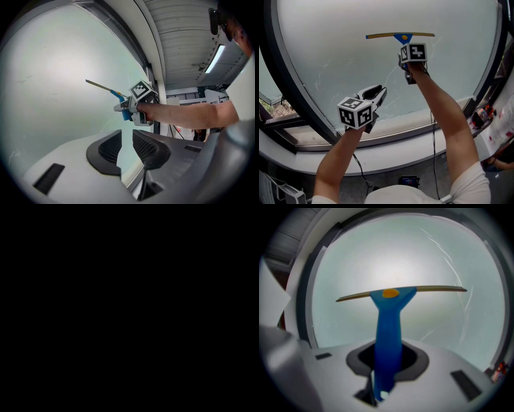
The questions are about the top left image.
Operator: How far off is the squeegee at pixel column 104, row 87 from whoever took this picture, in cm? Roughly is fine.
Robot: roughly 30cm
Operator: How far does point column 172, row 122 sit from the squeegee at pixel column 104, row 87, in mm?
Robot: roughly 325mm
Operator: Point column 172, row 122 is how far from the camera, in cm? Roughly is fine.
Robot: roughly 17cm
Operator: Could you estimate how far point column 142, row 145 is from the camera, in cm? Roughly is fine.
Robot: roughly 7cm
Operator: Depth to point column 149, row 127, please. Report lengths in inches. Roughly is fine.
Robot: roughly 38in
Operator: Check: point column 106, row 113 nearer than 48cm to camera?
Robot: yes
